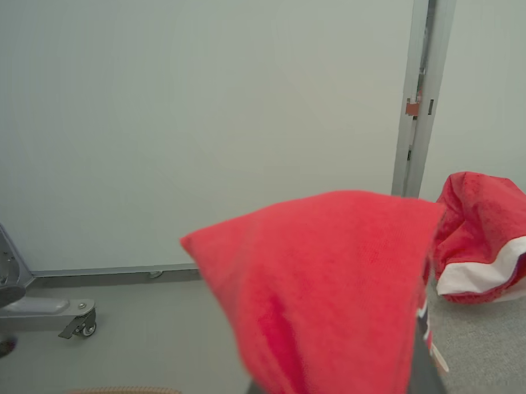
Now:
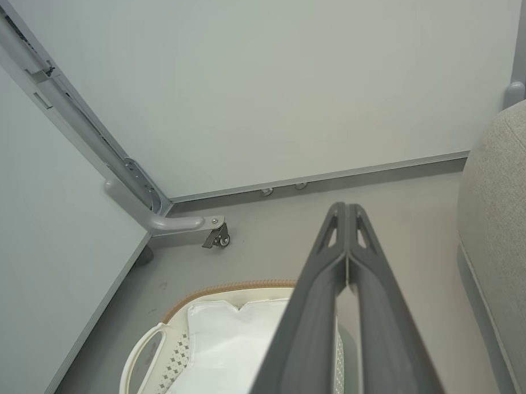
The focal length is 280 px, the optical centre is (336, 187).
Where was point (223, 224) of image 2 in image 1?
[92, 310]
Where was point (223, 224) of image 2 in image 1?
[91, 310]
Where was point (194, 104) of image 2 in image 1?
[90, 176]
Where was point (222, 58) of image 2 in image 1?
[132, 140]
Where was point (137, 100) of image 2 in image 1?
[23, 162]
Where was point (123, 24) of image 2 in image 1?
[31, 91]
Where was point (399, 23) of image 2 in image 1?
[303, 142]
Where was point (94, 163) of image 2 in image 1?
out of view
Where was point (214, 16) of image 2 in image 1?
[133, 104]
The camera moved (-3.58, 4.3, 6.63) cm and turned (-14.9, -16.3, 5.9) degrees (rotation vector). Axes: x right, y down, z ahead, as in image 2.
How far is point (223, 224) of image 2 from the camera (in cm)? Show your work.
Same point in image 1: (91, 310)
Lens distortion: too large to triangulate
Estimated depth ≈ 72.7 cm
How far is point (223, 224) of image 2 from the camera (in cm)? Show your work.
Same point in image 1: (91, 310)
Lens distortion: too large to triangulate
Estimated depth ≈ 71.9 cm
